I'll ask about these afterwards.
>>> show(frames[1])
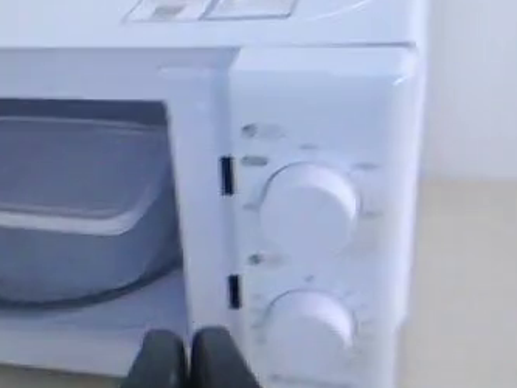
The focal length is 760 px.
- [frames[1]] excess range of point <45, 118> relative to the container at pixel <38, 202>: 116 millimeters
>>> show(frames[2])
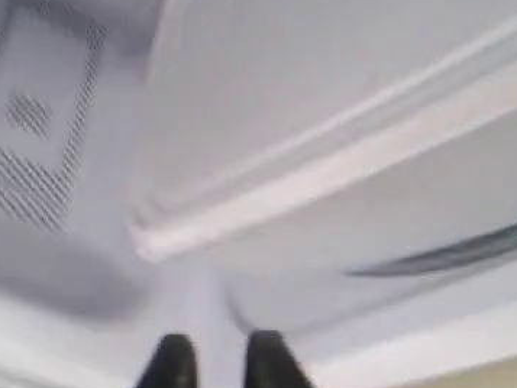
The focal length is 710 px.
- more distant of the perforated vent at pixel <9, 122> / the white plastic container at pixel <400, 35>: the perforated vent
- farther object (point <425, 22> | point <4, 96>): point <4, 96>
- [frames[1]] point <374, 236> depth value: 375 millimeters
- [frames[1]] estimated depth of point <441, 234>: 669 millimeters
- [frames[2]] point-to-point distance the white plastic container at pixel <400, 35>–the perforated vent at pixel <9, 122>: 213 millimeters
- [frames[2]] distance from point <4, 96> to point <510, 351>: 242 millimeters
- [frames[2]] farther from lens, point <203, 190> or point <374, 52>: point <203, 190>
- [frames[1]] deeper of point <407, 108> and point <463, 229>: point <463, 229>
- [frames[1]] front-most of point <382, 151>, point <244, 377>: point <244, 377>
